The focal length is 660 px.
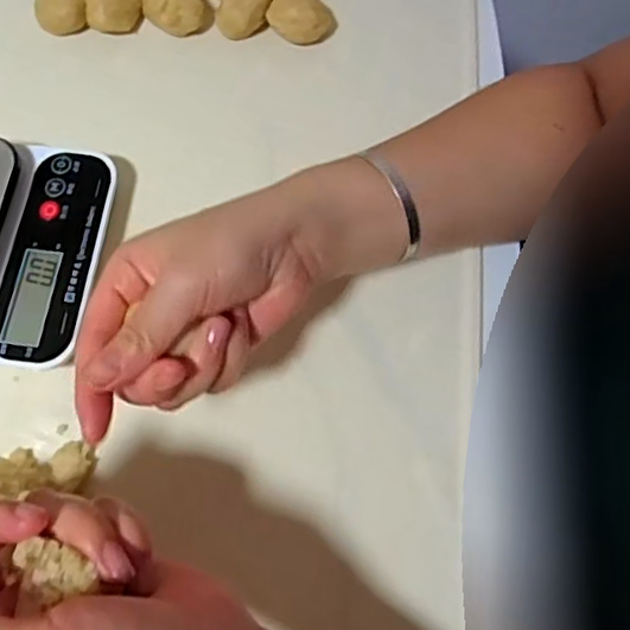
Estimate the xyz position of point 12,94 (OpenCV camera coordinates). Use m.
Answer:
(-0.207, -0.150, 0.414)

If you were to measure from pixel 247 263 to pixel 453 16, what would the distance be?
0.959ft

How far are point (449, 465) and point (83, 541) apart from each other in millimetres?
194

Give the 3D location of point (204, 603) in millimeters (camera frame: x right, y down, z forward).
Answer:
(-42, 99, 271)

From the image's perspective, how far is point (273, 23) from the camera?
16.49 inches

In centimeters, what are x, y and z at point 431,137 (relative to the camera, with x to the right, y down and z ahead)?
(6.4, -10.1, 36.1)

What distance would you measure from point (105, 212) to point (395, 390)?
0.194 metres

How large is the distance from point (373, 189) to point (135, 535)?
18.2cm

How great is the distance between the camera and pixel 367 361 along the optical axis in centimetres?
40.0

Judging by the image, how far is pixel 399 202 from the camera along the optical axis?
13.15 inches

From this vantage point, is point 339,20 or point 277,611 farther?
point 339,20

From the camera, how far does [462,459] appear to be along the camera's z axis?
0.384 m

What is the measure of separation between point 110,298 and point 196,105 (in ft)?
0.624

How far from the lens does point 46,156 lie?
15.03 inches

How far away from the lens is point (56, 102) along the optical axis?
0.415 metres

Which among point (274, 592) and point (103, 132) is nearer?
point (274, 592)

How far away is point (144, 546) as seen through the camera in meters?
0.273

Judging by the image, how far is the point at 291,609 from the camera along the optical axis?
0.362 m

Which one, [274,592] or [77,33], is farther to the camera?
[77,33]

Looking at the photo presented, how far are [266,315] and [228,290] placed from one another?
3.4 centimetres

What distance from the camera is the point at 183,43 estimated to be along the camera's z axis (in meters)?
0.431
